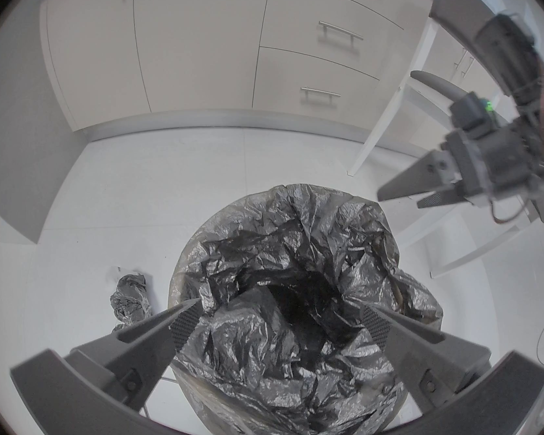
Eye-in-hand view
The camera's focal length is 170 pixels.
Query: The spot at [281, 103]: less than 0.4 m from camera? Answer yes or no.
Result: no
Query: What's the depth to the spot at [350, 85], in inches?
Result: Depth: 19 in.
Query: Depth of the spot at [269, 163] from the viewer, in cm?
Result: It's 58 cm away.
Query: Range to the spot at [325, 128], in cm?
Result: Maybe 71 cm.
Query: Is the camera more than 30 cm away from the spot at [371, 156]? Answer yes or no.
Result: yes
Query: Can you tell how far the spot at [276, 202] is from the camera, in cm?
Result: About 18 cm from the camera.
